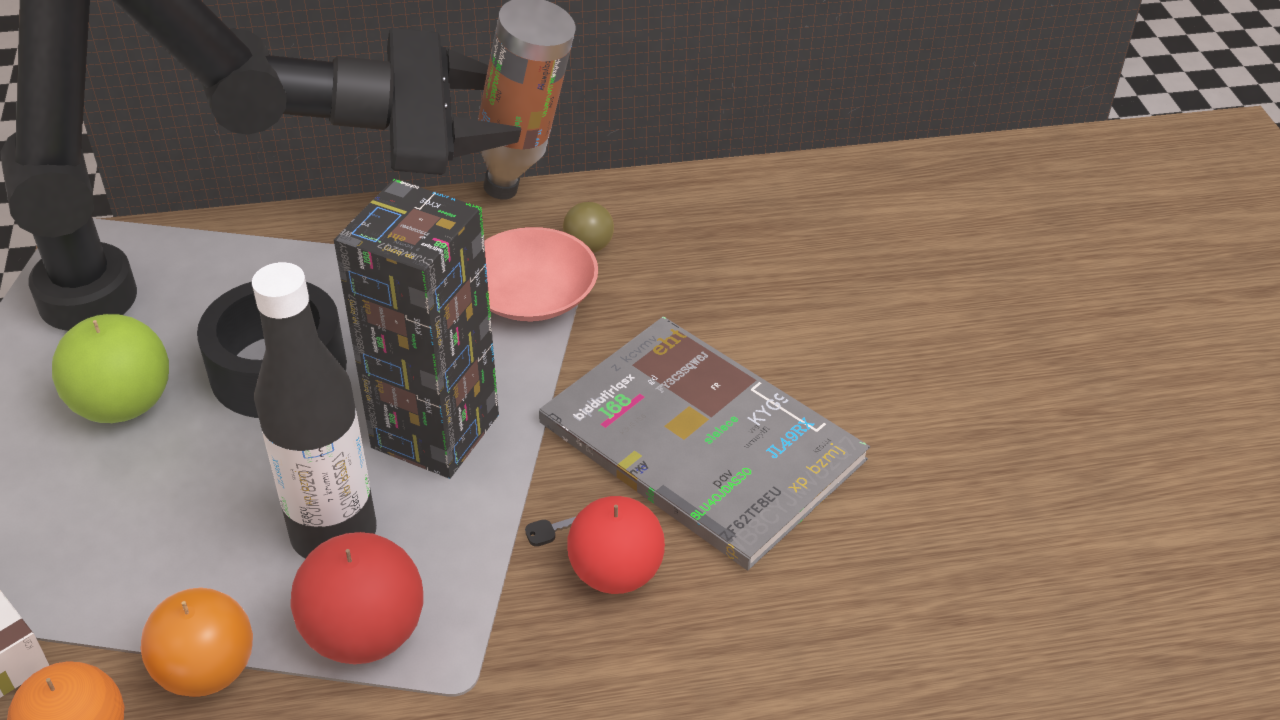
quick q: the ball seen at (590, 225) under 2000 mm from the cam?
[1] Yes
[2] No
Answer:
[1]
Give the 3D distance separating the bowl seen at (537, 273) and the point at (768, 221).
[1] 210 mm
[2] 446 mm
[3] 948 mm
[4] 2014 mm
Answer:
[1]
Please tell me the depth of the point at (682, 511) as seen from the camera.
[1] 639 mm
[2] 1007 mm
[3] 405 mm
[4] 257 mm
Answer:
[2]
